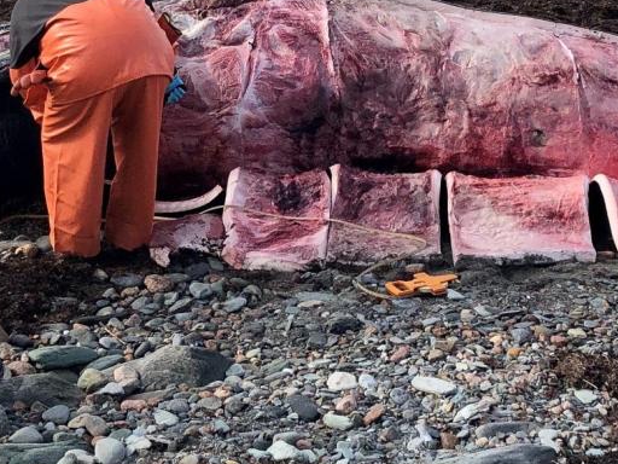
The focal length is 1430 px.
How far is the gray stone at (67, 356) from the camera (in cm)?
632.4
